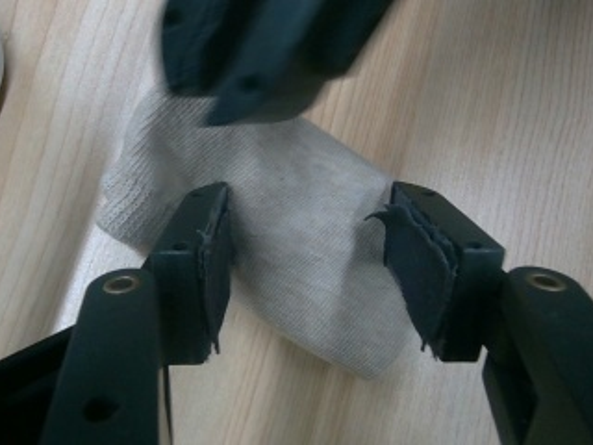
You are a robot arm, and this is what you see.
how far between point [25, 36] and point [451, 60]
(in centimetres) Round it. approx 16 cm
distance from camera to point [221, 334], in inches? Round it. Roughly 5 in.
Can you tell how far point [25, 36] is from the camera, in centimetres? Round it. 14 cm or so.
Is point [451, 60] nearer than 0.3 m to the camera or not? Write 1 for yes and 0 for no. 1
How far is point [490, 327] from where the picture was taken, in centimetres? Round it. About 7 cm.
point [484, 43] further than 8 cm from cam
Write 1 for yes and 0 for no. 1
